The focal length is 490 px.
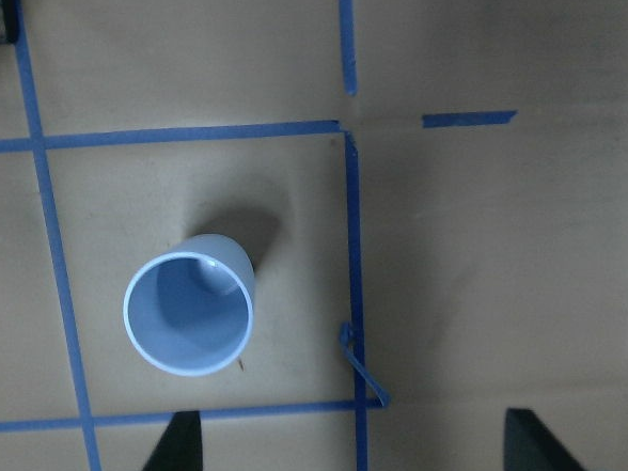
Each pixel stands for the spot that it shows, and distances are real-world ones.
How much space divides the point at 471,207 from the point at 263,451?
281 millimetres

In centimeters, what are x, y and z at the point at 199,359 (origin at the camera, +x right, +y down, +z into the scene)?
(-7.5, 8.1, 32.5)

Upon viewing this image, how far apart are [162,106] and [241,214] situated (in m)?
0.101

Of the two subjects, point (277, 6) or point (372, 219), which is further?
point (372, 219)

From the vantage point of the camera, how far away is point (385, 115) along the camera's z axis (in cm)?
37.9

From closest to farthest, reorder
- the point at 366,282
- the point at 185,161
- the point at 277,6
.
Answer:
the point at 277,6
the point at 185,161
the point at 366,282

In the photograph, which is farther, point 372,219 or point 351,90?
point 372,219

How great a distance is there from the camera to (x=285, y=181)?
1.277 ft

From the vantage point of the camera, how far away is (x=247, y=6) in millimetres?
359

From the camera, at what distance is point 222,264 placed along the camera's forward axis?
12.15 inches

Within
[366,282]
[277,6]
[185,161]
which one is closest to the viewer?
[277,6]

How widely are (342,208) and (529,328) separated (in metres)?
0.193

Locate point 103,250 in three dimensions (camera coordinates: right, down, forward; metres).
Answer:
(-0.170, 0.012, 0.399)

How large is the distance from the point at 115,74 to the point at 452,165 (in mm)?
265

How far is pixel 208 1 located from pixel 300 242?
0.631 feet

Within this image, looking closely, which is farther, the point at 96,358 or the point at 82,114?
the point at 96,358

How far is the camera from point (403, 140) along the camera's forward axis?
15.11 inches

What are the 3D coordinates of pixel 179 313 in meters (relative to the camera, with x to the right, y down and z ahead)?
(-0.099, 0.058, 0.368)

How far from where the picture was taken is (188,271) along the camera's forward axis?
1.324 feet

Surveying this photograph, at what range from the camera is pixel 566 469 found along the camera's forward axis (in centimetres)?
11.1

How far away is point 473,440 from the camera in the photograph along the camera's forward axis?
448 millimetres

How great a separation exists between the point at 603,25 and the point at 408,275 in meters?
0.240

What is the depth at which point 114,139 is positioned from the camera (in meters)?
0.378
